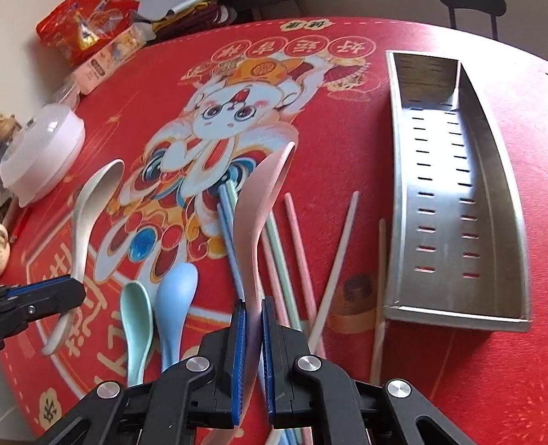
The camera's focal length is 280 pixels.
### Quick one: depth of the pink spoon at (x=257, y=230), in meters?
0.111 meters

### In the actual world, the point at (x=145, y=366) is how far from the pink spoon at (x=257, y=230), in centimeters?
17.4 centimeters

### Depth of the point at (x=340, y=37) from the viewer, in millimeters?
380 millimeters

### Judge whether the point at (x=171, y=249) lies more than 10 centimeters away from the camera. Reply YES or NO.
YES

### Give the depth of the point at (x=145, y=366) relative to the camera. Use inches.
7.7 inches

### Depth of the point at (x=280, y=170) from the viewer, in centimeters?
11.8 centimeters

